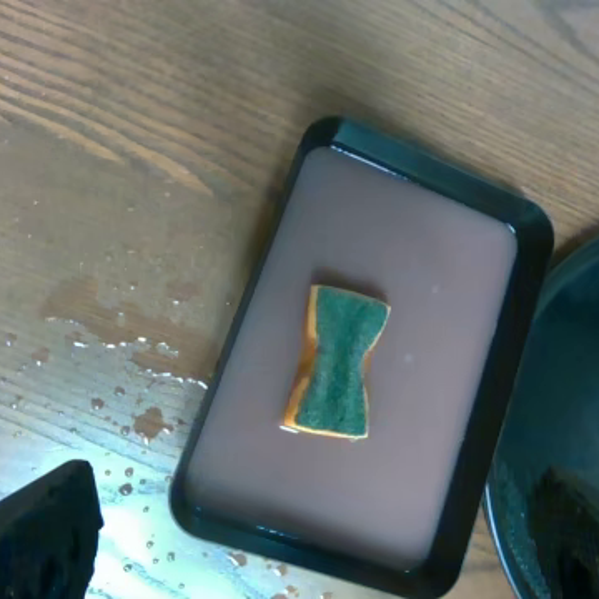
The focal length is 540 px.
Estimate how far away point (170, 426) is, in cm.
34.6
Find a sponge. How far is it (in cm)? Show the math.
Location: (346, 315)
Edge pixels: (324, 435), (350, 291)
Size in the image = sqrt((350 - 324)^2 + (435 - 291)^2) = 146 px
Real size ≈ 9.2 cm
Depth = focal length * real size / size in the image = 540 * 9.2 / 146 = 34.0 cm
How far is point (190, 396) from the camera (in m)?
0.35
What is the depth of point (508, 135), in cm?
41.8
